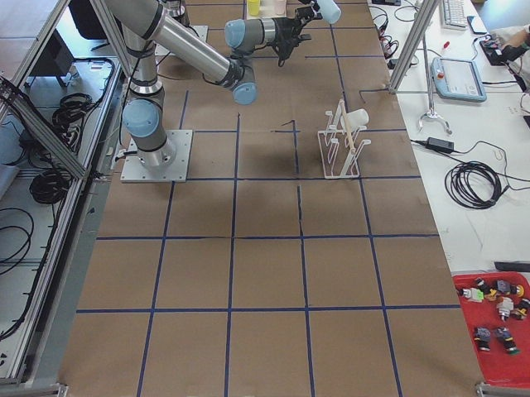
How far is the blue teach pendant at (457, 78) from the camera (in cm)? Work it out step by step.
Opposite edges: (431, 76), (483, 81)
Actual span ≈ 24.7 cm
Span in pixels = √((483 − 431)² + (81 − 76)²) = 52 px
Focal length ≈ 310 px
Depth = focal length × actual span / span in pixels = 310 × 24.7 / 52 = 147.2 cm
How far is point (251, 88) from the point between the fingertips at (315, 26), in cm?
35.2
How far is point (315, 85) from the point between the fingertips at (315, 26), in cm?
39.0
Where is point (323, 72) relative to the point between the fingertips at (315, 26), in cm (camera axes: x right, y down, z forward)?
10.7, -1.0, 42.2
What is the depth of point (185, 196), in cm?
114.6
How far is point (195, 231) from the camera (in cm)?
107.4
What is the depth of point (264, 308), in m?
0.947
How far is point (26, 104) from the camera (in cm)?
150.7
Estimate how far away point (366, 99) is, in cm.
138.7
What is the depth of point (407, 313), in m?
0.931
